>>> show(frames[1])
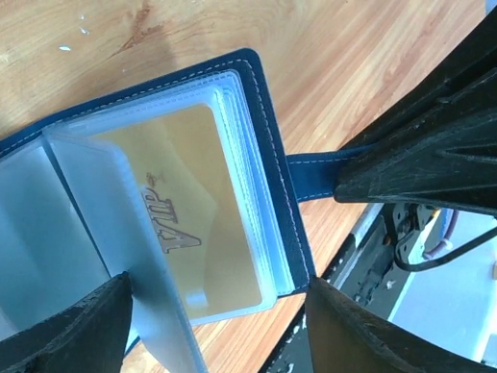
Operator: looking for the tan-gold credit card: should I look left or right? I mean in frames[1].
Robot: left
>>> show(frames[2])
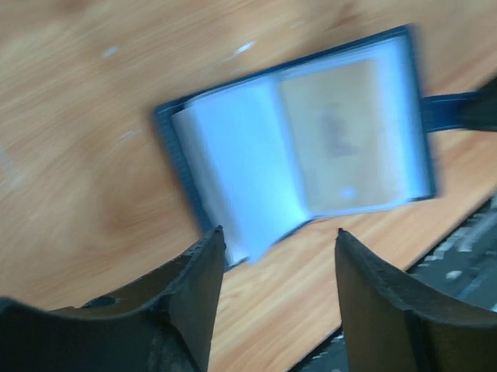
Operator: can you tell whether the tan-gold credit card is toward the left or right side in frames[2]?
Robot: right
